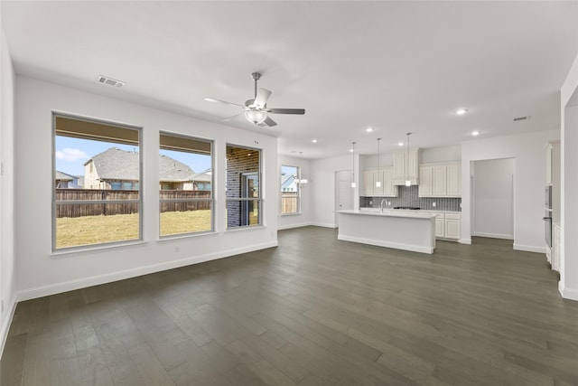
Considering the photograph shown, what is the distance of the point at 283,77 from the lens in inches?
127

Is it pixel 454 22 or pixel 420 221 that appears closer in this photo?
pixel 454 22

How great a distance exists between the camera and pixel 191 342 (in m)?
2.35

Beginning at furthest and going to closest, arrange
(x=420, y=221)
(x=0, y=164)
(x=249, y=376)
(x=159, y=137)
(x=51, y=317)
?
(x=420, y=221), (x=159, y=137), (x=51, y=317), (x=0, y=164), (x=249, y=376)

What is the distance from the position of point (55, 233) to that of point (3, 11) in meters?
2.76

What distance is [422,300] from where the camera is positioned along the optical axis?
3.23m

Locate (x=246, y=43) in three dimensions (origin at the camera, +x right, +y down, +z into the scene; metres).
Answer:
(-0.44, -1.52, 2.52)

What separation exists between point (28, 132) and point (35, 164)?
424 mm

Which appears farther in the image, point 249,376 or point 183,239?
point 183,239

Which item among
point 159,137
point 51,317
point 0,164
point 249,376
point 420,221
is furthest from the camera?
point 420,221

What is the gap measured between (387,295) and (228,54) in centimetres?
363

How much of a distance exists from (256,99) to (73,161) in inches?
120

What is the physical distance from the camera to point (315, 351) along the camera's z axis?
7.19ft

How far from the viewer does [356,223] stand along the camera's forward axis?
283 inches

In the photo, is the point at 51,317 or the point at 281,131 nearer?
the point at 51,317

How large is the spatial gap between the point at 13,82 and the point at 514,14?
17.7ft

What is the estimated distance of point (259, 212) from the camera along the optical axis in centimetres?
636

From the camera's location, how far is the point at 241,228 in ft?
19.1

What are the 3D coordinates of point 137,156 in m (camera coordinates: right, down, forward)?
(-2.67, -0.64, 4.37)

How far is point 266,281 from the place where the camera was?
12.9 feet

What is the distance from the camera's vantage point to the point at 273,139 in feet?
21.3

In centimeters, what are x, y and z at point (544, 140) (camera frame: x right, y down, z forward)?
(602, -124, 584)

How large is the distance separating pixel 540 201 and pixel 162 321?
8100 mm
